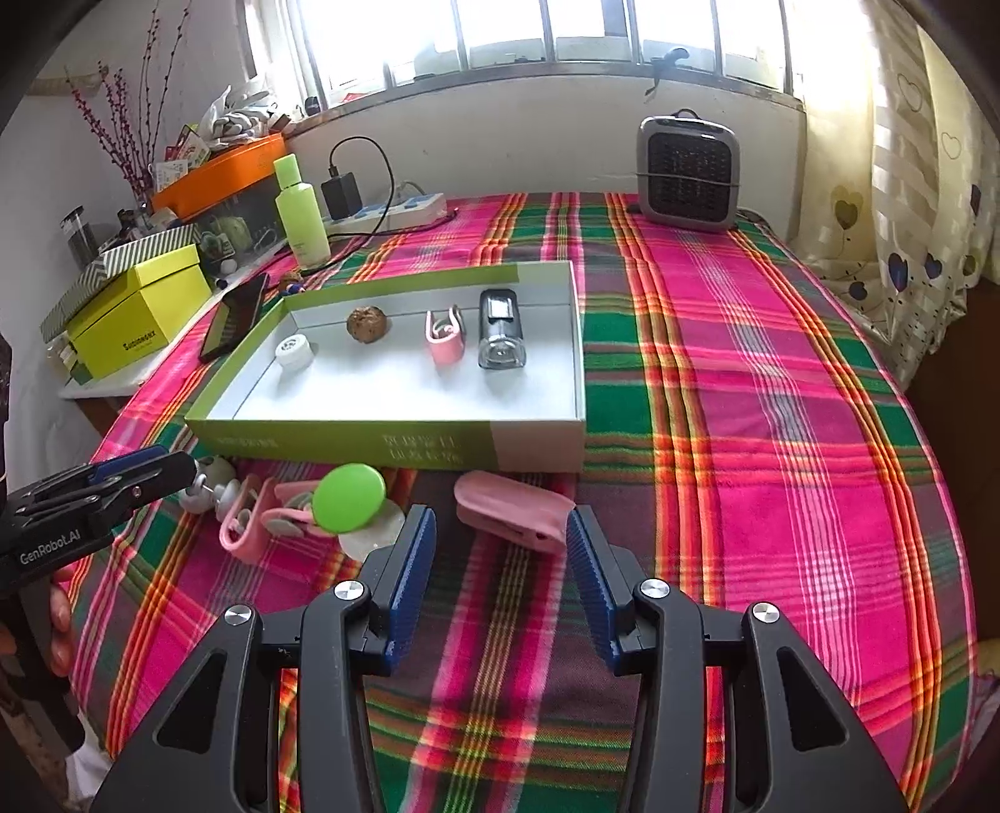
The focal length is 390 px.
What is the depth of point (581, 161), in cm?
51.4
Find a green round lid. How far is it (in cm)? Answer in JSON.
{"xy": [349, 498], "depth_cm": 14.4}
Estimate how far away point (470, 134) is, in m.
0.510
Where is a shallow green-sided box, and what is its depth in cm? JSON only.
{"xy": [388, 441], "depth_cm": 16.8}
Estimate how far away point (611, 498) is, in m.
0.160
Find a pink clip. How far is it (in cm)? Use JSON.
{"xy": [510, 510], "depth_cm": 14.0}
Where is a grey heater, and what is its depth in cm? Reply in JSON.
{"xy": [688, 176], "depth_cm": 31.3}
